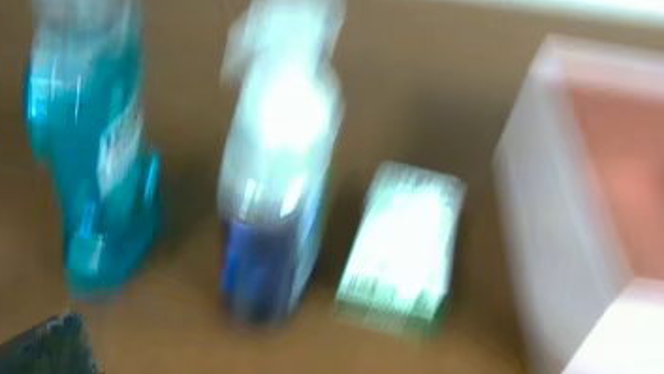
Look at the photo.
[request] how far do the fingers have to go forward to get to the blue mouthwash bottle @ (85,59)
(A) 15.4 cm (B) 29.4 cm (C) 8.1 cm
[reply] A
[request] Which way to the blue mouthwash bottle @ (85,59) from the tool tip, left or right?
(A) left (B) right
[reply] A
